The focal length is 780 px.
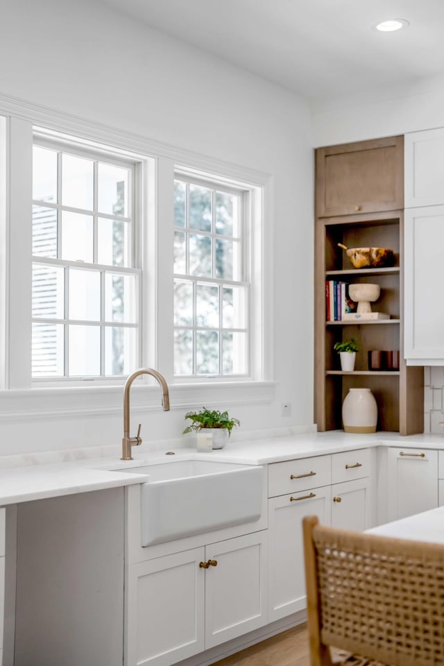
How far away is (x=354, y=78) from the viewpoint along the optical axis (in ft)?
14.8

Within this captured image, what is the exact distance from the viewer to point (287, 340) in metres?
4.67

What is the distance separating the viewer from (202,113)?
13.3ft

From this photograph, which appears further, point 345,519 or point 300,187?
point 300,187

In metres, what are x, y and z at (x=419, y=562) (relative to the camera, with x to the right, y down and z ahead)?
(0.32, 0.38, 1.28)

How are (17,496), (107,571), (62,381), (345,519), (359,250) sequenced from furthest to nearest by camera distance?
(359,250), (345,519), (62,381), (107,571), (17,496)

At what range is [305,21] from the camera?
12.2 feet

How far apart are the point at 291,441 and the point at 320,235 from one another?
4.63ft

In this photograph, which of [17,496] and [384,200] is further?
[384,200]

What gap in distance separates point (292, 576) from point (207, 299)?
152cm

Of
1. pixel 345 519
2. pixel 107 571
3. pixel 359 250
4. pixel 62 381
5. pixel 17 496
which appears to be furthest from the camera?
pixel 359 250

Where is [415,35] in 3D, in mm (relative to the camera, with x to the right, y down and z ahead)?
(968, -1489, 3902)

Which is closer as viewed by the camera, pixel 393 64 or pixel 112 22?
pixel 112 22

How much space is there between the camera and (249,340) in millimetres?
4484

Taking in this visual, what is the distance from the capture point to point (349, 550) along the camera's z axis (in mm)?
1357

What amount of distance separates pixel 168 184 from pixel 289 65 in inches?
42.6

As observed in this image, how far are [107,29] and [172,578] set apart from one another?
2.40 metres

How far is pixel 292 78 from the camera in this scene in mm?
4492

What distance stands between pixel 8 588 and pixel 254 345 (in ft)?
6.72

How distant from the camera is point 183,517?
296 centimetres

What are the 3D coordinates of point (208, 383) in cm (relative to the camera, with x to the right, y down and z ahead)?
(-7, 26, 402)

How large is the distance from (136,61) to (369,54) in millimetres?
1294

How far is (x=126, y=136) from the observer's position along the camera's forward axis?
3.61m
